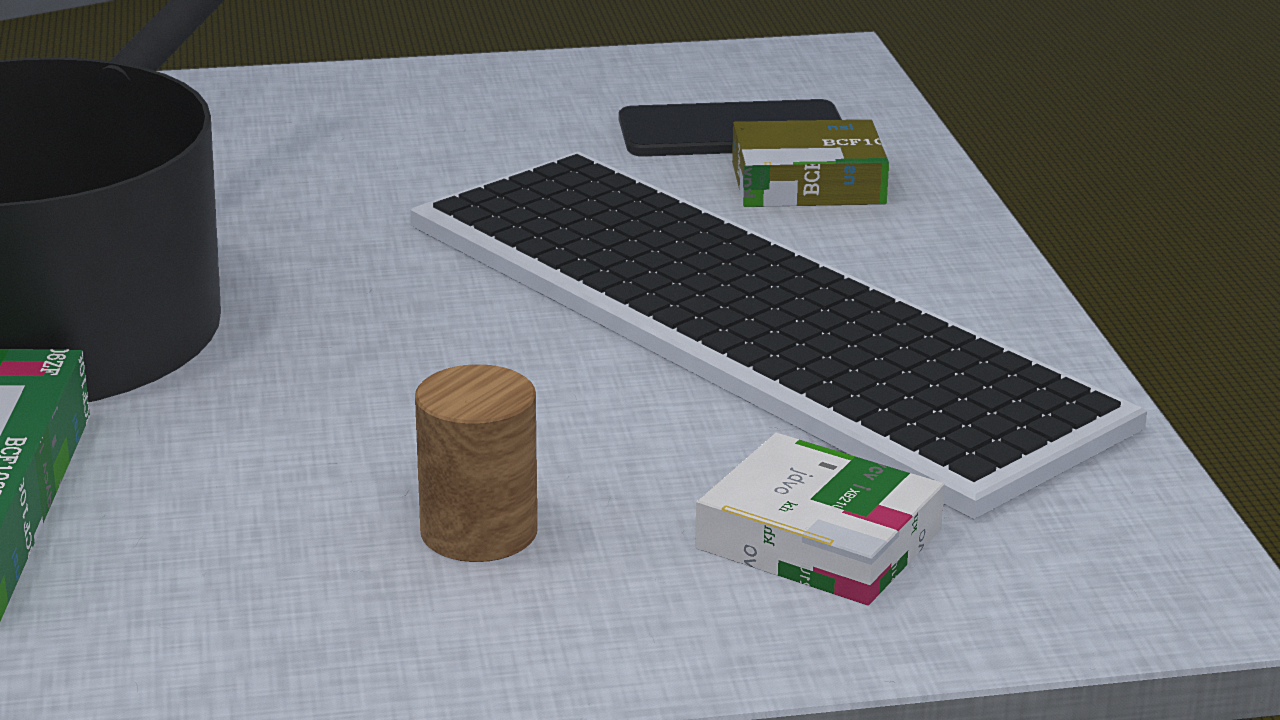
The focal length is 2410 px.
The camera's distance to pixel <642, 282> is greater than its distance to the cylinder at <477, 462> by 24 cm.
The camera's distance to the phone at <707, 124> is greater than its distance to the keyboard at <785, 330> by 27 cm.
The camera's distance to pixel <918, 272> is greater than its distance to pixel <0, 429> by 25 cm.
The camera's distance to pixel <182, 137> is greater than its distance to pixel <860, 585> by 25 cm.
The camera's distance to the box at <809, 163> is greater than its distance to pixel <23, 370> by 26 cm.
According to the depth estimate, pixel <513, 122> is 156 cm from the camera.
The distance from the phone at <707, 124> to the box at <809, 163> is 12 cm.
